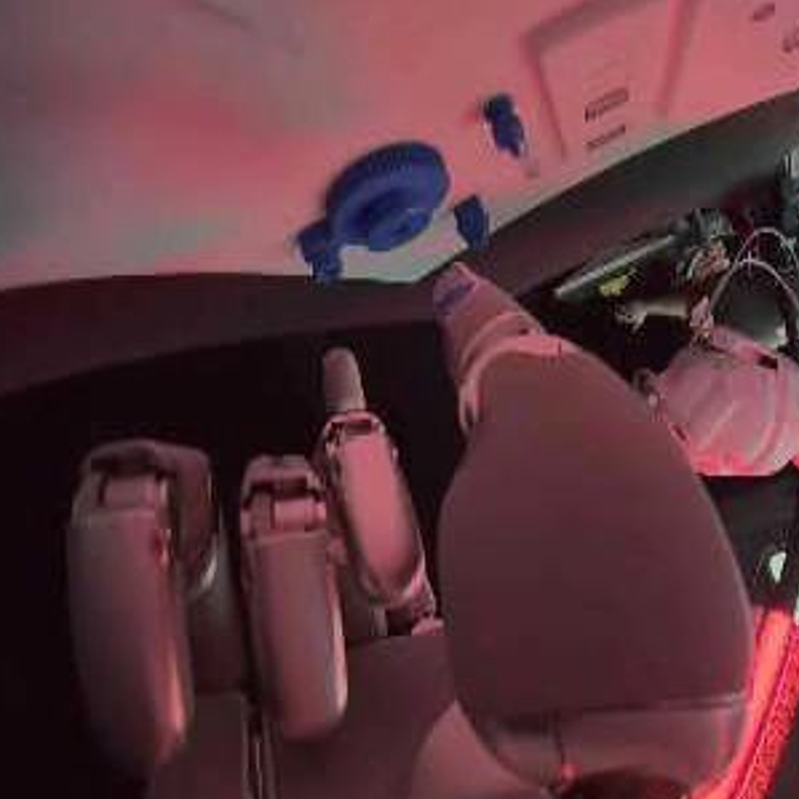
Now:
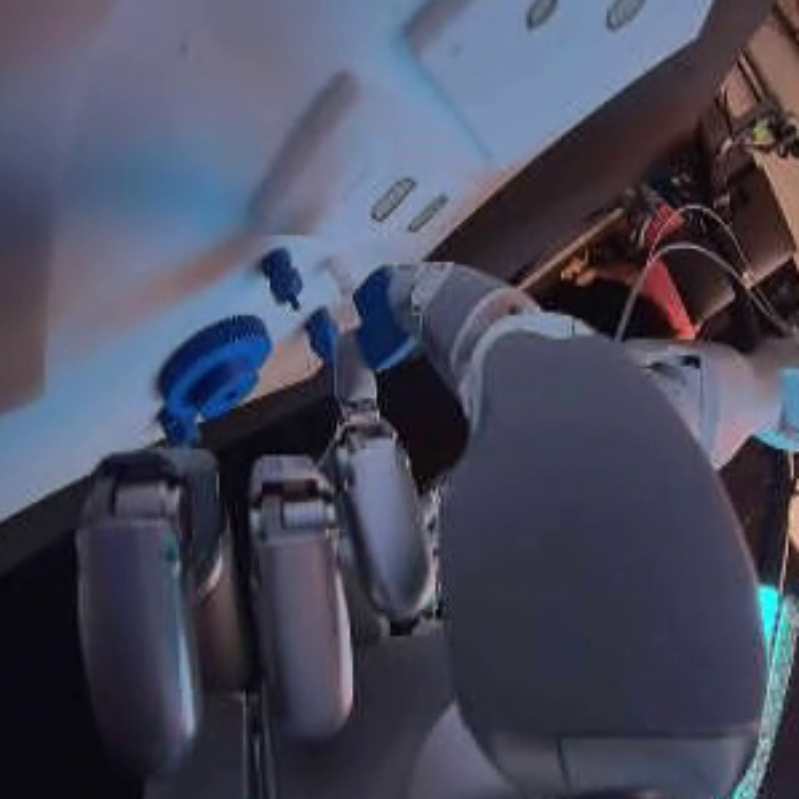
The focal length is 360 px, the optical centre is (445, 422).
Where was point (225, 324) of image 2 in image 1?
[427, 148]
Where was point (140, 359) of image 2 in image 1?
[348, 129]
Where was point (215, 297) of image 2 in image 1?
[442, 109]
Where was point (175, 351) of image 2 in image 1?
[372, 148]
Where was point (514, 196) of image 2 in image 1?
[642, 167]
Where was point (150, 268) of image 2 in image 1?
[446, 22]
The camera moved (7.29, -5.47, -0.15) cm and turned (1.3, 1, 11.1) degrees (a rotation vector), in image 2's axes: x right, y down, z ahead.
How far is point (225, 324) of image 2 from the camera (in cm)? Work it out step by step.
In image 1: (427, 148)
Lens distortion: too large to triangulate
Estimated depth ≈ 14.6 cm
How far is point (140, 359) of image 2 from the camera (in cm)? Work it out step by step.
In image 1: (348, 129)
Lens distortion: too large to triangulate
Estimated depth ≈ 11.6 cm
